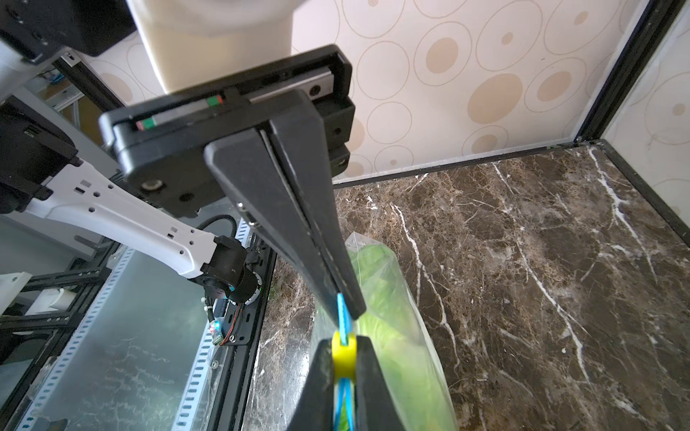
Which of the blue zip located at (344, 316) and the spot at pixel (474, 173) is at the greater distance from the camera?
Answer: spot at pixel (474, 173)
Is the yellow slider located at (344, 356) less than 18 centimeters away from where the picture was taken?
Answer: yep
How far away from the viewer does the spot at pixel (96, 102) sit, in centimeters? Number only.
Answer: 51
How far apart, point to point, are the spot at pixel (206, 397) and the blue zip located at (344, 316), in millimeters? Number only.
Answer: 485
